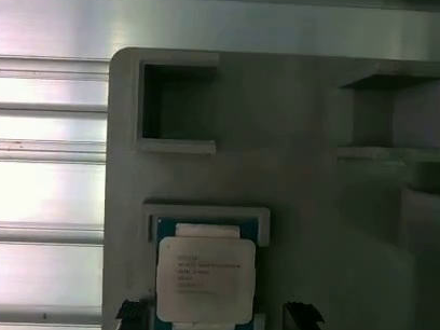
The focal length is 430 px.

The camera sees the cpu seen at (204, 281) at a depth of 18.8 cm.
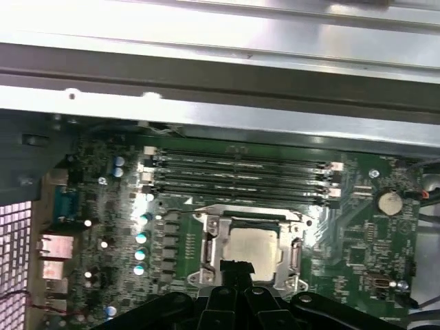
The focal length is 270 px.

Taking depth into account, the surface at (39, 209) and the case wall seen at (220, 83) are 18.9 cm apart.
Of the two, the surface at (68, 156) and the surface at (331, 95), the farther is the surface at (68, 156).
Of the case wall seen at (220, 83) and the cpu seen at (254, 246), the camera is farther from the cpu.
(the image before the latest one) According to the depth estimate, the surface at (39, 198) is 20.0 cm from the camera.
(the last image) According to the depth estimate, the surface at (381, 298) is 23.4 cm from the camera.
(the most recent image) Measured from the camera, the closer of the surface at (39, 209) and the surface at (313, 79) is the surface at (313, 79).
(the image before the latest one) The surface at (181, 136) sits 19.8 cm from the camera.
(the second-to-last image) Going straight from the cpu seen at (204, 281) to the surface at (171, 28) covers 11.7 cm.
